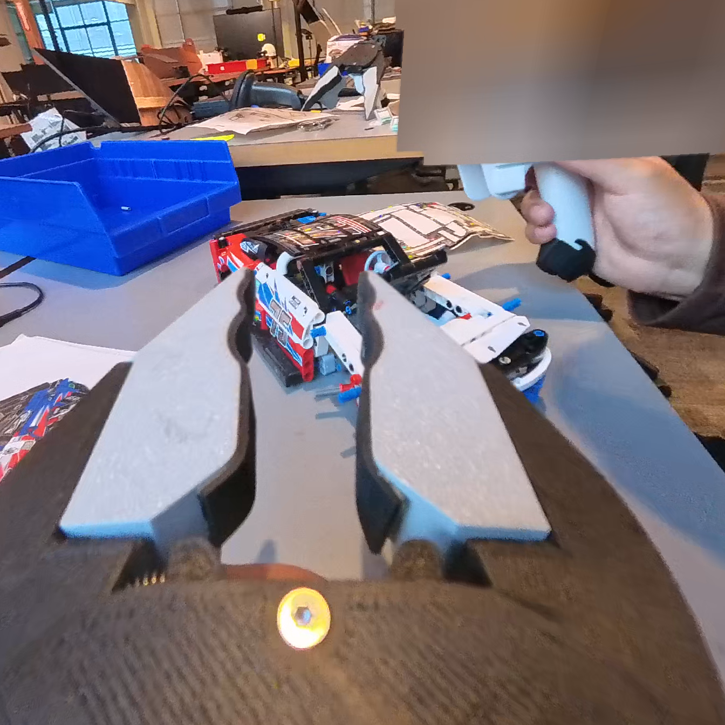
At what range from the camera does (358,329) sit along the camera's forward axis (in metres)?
0.26

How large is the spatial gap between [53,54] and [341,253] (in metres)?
0.89

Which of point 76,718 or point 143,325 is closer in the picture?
point 76,718

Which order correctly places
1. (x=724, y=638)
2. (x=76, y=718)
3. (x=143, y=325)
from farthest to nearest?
(x=143, y=325), (x=724, y=638), (x=76, y=718)

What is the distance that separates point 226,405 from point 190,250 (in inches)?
17.75

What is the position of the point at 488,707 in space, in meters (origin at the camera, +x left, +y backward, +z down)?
(-0.012, -0.050, 0.033)

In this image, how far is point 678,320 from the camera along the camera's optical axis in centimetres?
32.9

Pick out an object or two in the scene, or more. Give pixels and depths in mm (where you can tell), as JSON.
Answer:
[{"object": "blue bin", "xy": [104, 200]}, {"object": "grey table", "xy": [127, 301], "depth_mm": 377}, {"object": "shiny sticker sheet", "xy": [429, 223], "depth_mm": 483}, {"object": "cable", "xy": [3, 319]}, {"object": "partly built Lego race car", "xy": [295, 318], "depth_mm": 266}]

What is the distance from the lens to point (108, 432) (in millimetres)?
74

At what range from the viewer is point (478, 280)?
38.9cm

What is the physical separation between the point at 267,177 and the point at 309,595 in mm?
674

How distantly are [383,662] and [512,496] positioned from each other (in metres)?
0.03

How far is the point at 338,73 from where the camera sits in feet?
2.42

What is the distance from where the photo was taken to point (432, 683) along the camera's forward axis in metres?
0.05

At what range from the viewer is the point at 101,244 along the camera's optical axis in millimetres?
392

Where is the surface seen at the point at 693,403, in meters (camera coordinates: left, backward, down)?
(-0.831, -1.264, 0.085)

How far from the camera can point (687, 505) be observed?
21.3 cm
